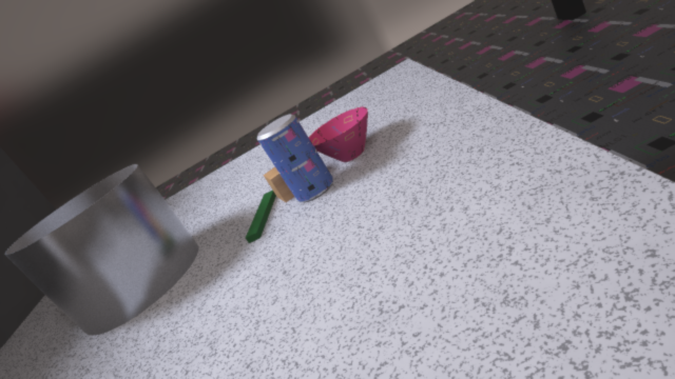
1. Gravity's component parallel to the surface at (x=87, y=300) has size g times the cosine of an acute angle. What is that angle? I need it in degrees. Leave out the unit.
1
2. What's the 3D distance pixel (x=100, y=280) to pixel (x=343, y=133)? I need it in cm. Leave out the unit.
40.4
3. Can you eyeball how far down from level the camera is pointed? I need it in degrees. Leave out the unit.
21
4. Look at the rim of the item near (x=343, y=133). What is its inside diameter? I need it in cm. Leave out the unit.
11.1
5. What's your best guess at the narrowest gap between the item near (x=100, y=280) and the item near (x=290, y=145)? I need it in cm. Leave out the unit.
18.9
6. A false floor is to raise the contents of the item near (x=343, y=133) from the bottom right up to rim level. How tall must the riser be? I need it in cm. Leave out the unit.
5.6
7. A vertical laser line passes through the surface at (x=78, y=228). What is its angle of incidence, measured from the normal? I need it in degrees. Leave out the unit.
90
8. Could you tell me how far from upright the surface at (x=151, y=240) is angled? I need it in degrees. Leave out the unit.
1
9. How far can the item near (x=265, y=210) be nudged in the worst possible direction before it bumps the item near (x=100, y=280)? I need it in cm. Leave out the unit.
11.4
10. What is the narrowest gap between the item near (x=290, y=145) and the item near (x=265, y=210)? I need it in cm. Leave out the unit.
5.4
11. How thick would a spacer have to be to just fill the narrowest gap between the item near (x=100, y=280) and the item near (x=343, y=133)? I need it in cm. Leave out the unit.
24.2
